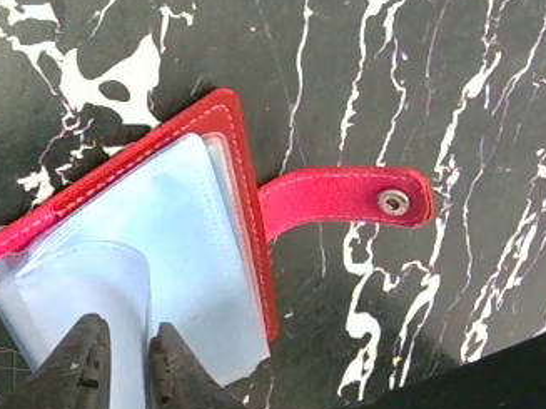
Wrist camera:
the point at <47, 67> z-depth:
15.3 centimetres
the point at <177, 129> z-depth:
18.2 centimetres
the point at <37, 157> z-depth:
16.0 centimetres
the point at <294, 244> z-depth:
25.1 centimetres
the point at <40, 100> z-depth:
15.5 centimetres
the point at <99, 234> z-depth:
17.3 centimetres
